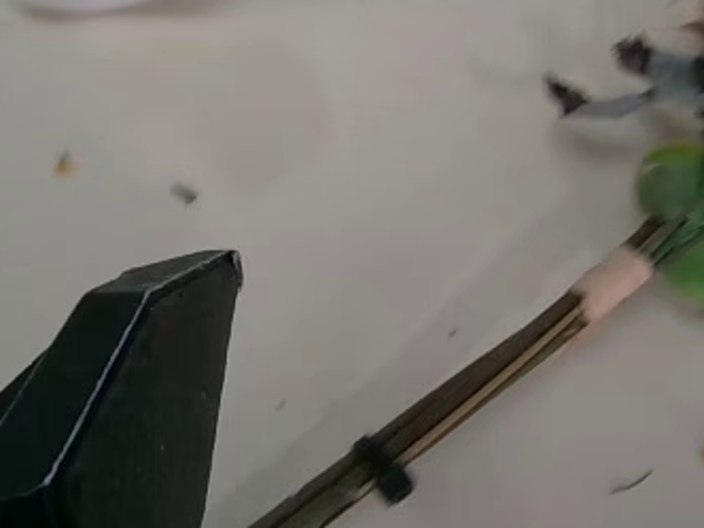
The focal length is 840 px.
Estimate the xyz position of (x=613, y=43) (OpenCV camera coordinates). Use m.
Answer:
(0.093, -0.078, 0.285)

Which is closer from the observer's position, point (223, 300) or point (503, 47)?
point (223, 300)

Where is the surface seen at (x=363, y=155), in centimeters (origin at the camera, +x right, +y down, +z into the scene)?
(0.4, -3.1, 24.1)

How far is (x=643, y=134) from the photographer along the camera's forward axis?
27.1 cm

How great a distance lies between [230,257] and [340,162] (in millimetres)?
138

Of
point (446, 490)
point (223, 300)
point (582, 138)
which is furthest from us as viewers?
point (582, 138)

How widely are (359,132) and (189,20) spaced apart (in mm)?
59

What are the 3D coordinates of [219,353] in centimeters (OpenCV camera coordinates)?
(-1.5, 1.0, 9.9)

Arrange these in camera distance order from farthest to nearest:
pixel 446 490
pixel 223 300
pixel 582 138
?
pixel 582 138 > pixel 446 490 > pixel 223 300

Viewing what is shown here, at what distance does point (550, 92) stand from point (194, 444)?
0.212 m

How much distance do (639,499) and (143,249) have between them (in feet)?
0.464

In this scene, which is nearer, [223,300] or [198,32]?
[223,300]

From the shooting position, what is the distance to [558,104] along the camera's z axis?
26.7 centimetres

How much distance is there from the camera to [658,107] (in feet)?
0.908

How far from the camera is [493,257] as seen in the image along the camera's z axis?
238 millimetres

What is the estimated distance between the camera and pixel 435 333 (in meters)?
0.224

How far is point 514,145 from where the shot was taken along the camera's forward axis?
0.842ft

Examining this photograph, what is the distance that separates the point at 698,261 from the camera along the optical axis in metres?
0.246

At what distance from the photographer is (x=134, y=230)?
0.701 ft

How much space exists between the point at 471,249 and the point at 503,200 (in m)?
0.021

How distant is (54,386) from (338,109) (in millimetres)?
186

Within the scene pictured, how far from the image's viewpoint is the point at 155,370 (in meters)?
0.077

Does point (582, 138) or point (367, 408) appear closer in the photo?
point (367, 408)
